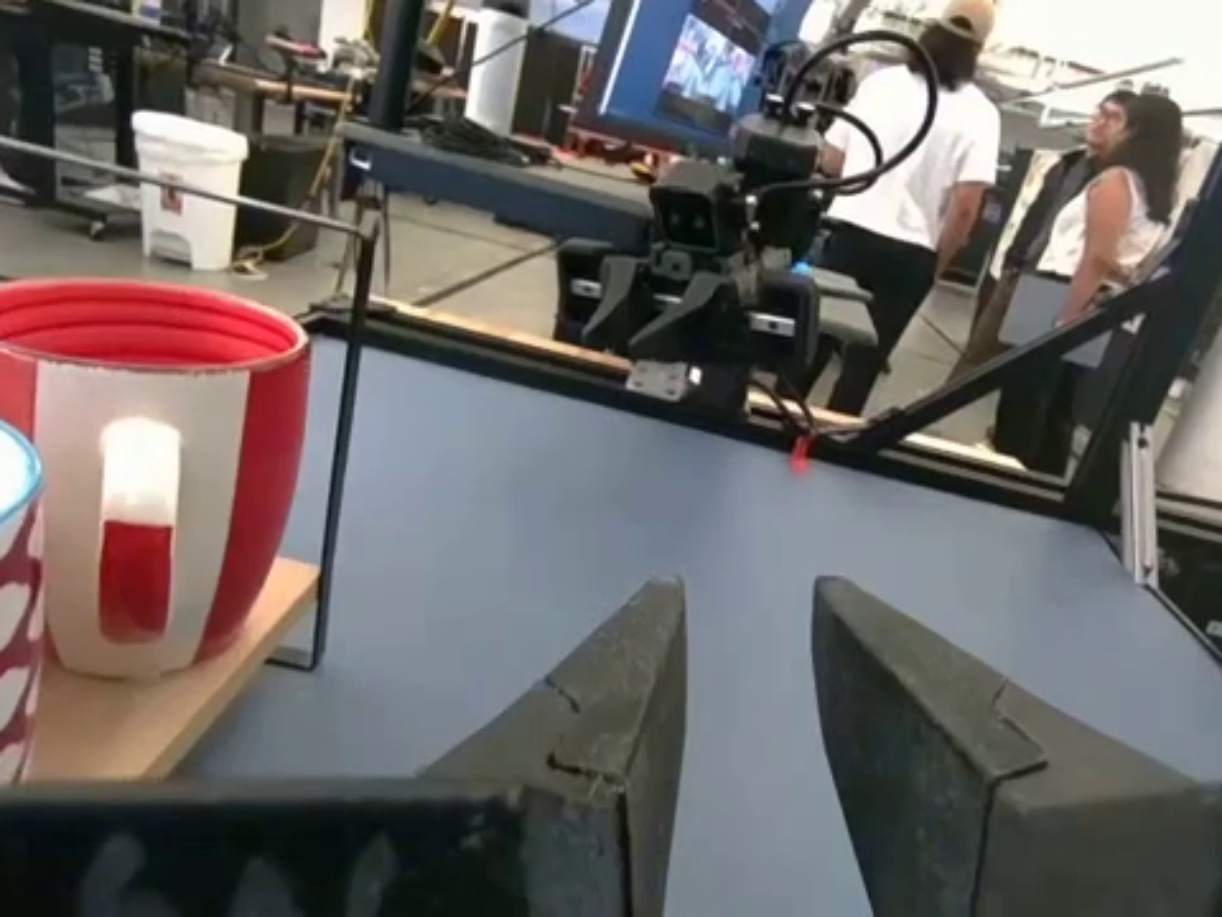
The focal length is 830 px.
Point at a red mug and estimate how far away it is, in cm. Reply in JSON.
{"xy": [146, 373], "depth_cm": 20.4}
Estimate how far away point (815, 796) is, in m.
0.348
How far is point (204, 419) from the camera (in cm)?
21.5
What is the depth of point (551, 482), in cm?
56.8
